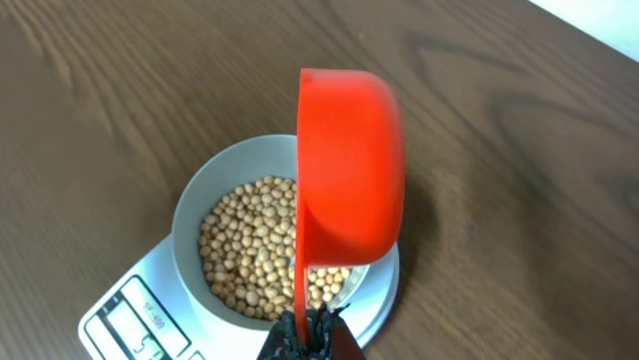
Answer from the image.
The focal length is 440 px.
Input: From the camera, how far is the display at <143, 336> in centimeters?
Output: 29.7 cm
Input: Determine whether point <560, 12> is positioned at a distance of less than 50 cm from the camera. Write 1 for yes and 0 for no.
Output: 1
Input: Where along the depth axis is point <504, 317>, counting from the camera in centimeters?
Output: 30.4 cm
